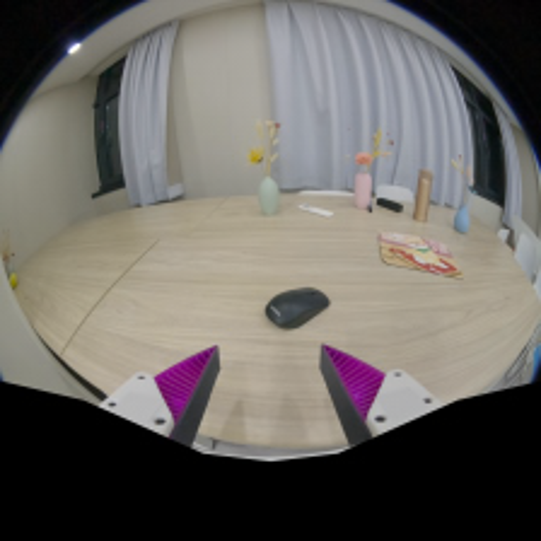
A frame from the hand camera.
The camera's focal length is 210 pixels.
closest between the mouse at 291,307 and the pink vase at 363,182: The mouse
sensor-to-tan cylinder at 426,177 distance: 57.4 cm
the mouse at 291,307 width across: 4.8 cm
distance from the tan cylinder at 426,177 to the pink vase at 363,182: 26.9 cm
